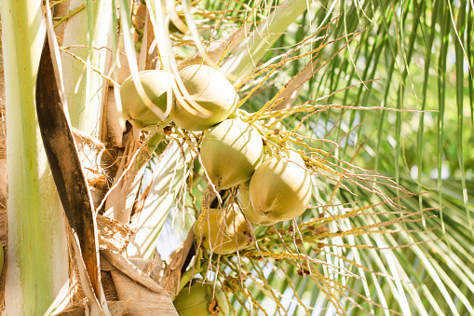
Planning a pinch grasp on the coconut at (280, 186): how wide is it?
approx. 0.19 m

